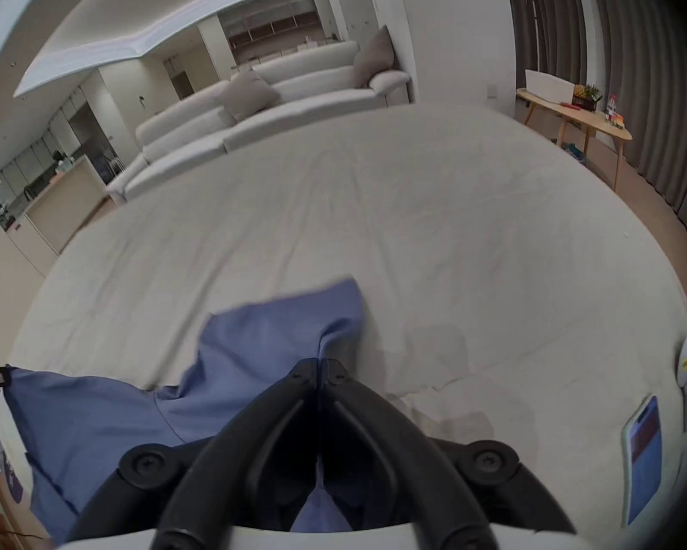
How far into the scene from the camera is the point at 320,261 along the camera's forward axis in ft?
0.949

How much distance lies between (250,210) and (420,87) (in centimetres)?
142.6

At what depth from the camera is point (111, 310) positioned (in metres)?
0.309

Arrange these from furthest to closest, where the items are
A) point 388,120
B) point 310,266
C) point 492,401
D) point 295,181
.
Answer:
point 388,120 > point 295,181 > point 310,266 > point 492,401

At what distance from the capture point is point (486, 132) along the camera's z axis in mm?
441

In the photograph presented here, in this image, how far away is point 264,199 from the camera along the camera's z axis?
1.350 ft

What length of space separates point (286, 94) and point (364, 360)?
82.43 inches

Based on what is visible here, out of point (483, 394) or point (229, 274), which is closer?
point (483, 394)

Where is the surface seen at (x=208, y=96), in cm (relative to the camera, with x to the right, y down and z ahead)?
(-114.7, -157.1, 153.3)

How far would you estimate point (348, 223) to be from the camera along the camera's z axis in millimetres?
324

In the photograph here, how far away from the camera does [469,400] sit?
0.169 m

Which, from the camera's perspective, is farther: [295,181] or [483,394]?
[295,181]

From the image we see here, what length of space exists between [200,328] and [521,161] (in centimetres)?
58.2

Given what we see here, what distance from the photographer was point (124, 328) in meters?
0.275

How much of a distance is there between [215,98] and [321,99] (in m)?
0.966

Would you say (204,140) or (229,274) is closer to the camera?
(229,274)

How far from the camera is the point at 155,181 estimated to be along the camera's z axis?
1.498 m

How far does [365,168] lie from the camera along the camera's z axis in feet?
1.350

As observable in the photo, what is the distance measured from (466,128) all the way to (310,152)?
1.252ft

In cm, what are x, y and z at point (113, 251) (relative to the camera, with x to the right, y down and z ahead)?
(-61.2, -5.4, 45.4)

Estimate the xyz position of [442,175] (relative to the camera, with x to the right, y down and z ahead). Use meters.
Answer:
(0.164, -0.158, 0.357)

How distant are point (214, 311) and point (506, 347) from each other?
0.317m

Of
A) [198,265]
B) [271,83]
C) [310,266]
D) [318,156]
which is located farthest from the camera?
[271,83]
